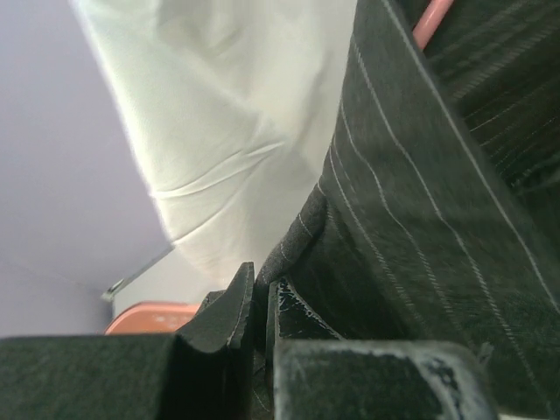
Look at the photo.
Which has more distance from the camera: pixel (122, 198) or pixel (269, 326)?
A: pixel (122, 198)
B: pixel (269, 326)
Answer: A
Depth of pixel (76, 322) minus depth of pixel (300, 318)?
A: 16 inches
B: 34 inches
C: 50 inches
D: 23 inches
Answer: D
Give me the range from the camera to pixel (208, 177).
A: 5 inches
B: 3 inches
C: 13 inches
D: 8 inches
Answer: D
